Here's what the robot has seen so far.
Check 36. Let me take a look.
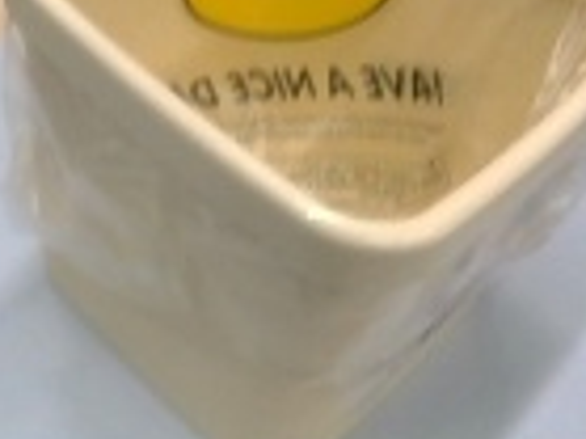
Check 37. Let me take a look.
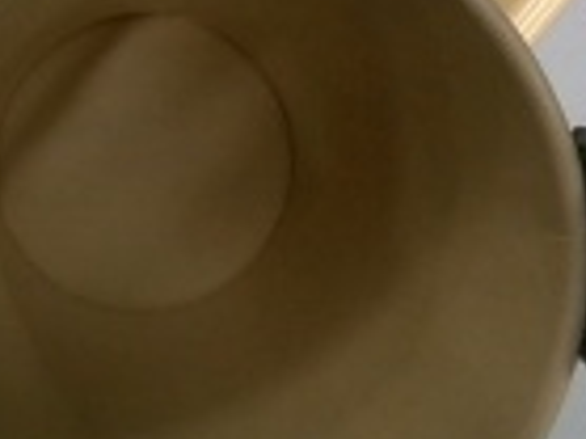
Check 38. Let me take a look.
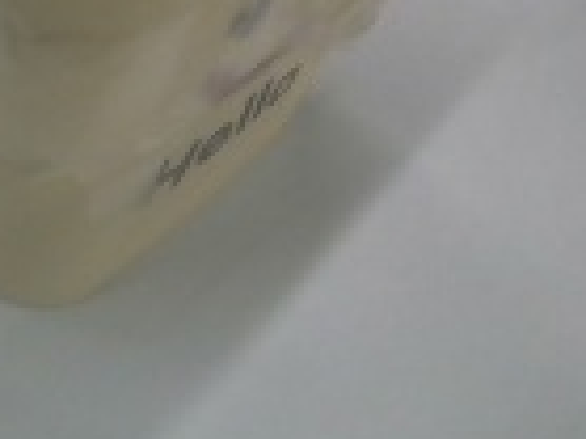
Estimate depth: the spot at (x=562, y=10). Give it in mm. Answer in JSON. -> {"answer_mm": 406}
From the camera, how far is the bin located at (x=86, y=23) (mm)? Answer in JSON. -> {"answer_mm": 155}
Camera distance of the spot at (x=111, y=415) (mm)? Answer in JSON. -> {"answer_mm": 257}
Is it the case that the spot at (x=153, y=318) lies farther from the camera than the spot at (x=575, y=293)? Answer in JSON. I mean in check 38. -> {"answer": false}
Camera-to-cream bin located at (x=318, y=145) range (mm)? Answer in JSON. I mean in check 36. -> {"answer_mm": 400}
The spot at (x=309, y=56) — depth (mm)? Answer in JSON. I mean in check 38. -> {"answer_mm": 274}
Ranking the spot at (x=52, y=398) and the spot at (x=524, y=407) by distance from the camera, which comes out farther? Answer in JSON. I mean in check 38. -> {"answer": "spot at (x=524, y=407)"}
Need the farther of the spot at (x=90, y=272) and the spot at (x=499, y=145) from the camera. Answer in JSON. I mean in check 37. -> {"answer": "spot at (x=90, y=272)"}
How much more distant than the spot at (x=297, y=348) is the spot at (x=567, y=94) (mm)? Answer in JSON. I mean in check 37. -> {"answer_mm": 246}
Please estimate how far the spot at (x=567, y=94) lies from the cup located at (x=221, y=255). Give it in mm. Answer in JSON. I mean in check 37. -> {"answer_mm": 243}
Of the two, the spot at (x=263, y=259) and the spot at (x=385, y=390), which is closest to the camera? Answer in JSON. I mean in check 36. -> {"answer": "spot at (x=263, y=259)"}
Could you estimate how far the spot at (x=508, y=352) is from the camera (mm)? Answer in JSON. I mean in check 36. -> {"answer_mm": 391}
